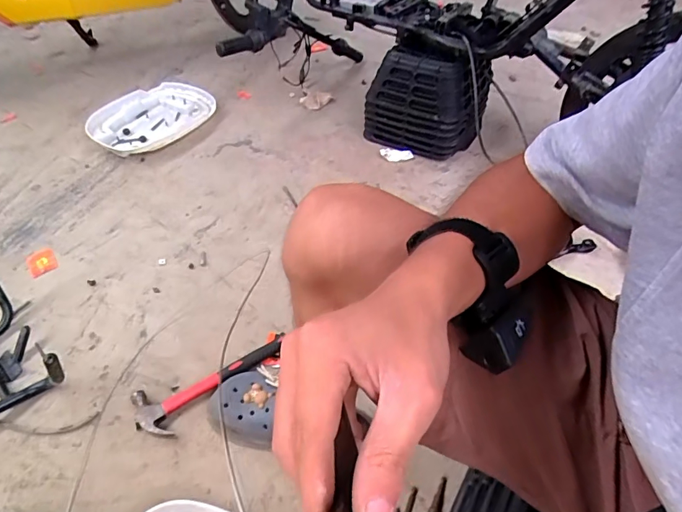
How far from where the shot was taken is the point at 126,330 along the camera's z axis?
79.7cm

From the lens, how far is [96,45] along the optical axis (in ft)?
5.125

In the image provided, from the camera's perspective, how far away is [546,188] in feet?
1.115

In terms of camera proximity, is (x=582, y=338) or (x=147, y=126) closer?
(x=582, y=338)

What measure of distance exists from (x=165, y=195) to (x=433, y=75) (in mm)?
708

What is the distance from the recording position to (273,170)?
114.4 cm

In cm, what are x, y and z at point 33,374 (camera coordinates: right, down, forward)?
(-54.6, 21.1, 73.0)

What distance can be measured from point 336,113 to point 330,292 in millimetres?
1061

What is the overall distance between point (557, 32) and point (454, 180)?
1044mm

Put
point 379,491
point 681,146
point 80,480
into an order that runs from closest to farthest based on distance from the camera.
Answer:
point 379,491
point 681,146
point 80,480

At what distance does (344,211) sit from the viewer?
0.345 meters

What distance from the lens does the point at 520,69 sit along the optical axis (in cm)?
148.0

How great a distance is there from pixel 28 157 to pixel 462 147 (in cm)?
119.5

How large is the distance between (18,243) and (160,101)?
2.024 feet

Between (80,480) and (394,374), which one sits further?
(80,480)

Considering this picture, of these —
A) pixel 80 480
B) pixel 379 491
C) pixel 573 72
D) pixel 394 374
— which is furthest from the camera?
pixel 573 72

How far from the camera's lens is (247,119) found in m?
1.265

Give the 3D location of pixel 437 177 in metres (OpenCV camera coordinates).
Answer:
(0.242, -0.199, 1.125)

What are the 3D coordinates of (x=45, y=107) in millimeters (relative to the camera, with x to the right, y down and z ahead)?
(-922, -463, 1284)

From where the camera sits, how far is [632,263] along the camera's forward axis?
26.6 centimetres

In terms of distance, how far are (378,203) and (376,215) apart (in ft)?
0.056

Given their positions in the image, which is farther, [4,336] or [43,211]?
[43,211]

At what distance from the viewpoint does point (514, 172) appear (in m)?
0.351
